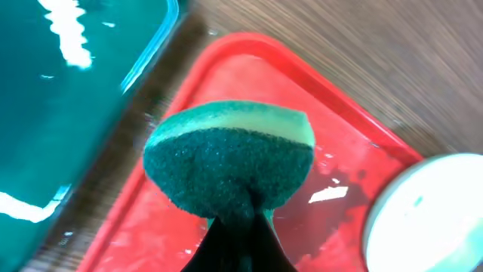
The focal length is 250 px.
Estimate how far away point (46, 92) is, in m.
0.17
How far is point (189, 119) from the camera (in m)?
0.08
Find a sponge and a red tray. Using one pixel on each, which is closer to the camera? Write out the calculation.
Sponge: at (229, 150), depth: about 7.5 cm
Red tray: at (247, 68), depth: about 20.7 cm
Depths: 7.5 < 20.7
Answer: sponge
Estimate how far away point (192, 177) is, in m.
0.08
